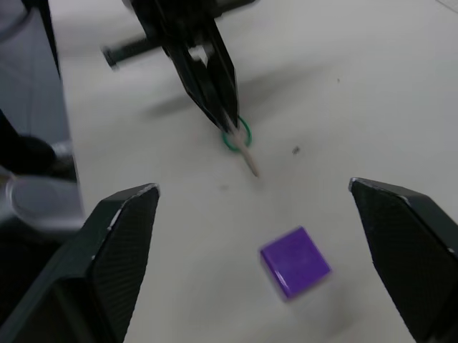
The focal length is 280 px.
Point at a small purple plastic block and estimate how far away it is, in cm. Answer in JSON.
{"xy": [293, 260], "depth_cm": 15.7}
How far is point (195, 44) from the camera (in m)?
0.192
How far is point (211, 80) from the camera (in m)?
0.188
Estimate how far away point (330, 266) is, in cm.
16.2
